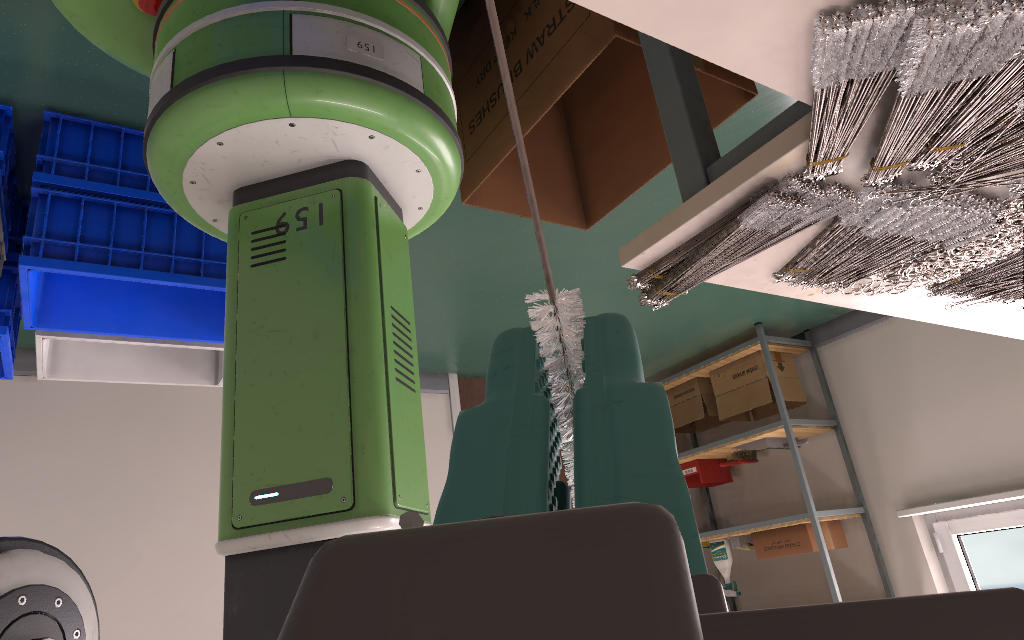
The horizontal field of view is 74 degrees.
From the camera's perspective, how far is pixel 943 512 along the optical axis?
2.846 meters

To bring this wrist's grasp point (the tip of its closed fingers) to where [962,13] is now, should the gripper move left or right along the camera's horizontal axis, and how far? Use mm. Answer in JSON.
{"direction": "right", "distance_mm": 234}

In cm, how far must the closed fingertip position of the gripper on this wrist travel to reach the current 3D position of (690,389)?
352.9

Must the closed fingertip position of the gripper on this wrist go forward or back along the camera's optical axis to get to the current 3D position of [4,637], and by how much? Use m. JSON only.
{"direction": "forward", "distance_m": 0.151}

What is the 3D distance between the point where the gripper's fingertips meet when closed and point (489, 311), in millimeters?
2455

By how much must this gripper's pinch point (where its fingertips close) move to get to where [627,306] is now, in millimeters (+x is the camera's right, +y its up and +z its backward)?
(457, 67, -2591)

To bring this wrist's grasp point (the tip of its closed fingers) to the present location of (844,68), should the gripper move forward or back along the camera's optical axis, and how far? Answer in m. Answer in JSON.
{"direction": "forward", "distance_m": 0.267}

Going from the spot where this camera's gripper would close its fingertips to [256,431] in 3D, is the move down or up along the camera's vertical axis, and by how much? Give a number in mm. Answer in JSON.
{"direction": "down", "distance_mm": 106}

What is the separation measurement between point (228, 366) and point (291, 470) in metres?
0.152

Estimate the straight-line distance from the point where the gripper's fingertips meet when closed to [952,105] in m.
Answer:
0.439

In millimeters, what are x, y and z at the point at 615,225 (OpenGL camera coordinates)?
(323, 295, -2104)

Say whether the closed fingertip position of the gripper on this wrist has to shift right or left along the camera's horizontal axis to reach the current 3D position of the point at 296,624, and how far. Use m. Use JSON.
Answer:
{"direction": "left", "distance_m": 0.030}

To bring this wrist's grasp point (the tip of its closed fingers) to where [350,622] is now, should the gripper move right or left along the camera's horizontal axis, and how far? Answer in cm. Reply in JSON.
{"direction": "left", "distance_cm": 2.6}

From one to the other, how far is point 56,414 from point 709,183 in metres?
2.506

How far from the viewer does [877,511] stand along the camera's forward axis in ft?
9.823

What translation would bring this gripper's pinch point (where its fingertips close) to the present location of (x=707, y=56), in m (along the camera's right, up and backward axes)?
(0.109, 0.177, -0.264)

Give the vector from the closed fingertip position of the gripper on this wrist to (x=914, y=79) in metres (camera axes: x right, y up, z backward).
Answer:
(0.231, 0.158, -0.253)

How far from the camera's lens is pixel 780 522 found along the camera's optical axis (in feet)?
9.659

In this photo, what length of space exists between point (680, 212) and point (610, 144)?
693 millimetres

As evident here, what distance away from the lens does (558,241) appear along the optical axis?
2.153 m
